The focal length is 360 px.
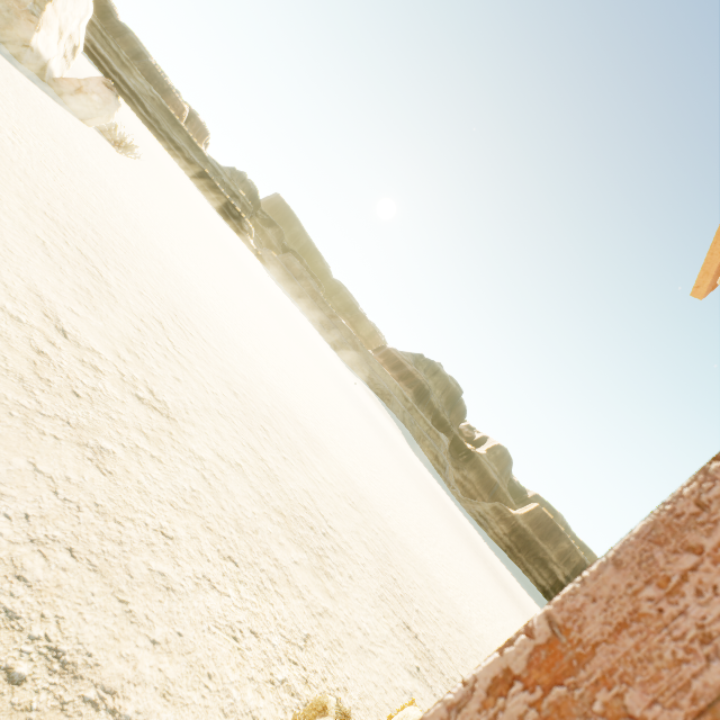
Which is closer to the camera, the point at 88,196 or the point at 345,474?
the point at 88,196

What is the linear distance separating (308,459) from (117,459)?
15.8 feet

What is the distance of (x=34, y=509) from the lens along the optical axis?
2.10m

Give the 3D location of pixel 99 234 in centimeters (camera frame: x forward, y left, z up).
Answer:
(634, 459, 221)

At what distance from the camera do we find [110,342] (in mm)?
4113

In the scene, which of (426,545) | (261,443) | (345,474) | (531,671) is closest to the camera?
(531,671)

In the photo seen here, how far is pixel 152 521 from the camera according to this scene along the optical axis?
2.78 m

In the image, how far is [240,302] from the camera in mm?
15227

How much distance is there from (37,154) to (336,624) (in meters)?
9.07

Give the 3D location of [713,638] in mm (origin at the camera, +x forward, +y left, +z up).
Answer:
(361, -355, -279)

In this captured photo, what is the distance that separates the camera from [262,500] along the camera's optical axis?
454cm

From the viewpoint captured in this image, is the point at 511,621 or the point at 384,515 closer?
the point at 384,515

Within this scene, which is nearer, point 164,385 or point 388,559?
point 164,385

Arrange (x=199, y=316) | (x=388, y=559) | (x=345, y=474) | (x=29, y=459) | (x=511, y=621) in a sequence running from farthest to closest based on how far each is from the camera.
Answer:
(x=511, y=621) > (x=345, y=474) > (x=199, y=316) > (x=388, y=559) > (x=29, y=459)

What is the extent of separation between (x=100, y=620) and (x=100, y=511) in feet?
2.34

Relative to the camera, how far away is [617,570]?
417 mm

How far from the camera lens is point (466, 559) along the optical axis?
19.0 m

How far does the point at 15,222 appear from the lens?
4195mm

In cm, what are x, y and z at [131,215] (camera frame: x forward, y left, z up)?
(943, 600, 379)

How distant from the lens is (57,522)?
2.16m

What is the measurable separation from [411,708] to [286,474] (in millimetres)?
3812

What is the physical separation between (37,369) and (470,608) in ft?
40.9

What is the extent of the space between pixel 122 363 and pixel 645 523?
465 centimetres
